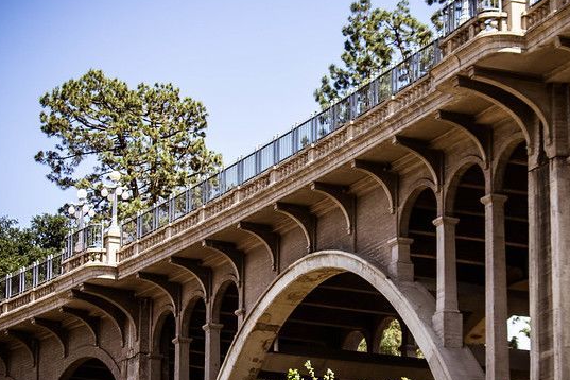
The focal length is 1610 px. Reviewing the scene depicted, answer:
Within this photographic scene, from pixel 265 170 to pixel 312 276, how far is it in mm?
3187

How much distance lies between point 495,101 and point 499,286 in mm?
4143

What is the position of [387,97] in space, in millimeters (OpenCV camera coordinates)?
(2453, -2213, 38226)

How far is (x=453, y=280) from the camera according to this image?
36489 millimetres

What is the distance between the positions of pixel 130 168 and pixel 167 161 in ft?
6.54

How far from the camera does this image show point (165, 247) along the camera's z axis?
49.1 metres

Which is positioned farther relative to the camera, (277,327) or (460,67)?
(277,327)

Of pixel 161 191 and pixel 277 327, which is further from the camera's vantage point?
pixel 161 191

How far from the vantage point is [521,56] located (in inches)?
1229

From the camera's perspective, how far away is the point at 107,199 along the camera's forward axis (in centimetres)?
7948

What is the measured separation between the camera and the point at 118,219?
76.5 meters

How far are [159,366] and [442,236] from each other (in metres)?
18.6

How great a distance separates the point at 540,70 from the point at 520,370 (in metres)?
14.1

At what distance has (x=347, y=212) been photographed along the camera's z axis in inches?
1633

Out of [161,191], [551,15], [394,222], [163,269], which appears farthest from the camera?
[161,191]

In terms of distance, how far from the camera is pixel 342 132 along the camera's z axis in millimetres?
39785

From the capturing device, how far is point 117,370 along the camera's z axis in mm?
54517

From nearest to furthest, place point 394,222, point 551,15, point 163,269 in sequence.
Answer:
point 551,15
point 394,222
point 163,269

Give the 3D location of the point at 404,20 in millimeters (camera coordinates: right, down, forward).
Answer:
(5094, -7193, 68122)

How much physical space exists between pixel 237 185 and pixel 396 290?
8983 mm

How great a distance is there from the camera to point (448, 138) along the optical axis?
36948mm

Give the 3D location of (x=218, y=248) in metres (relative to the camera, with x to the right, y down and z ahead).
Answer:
(-1.96, 1.72, 47.07)

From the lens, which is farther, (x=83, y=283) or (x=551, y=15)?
(x=83, y=283)
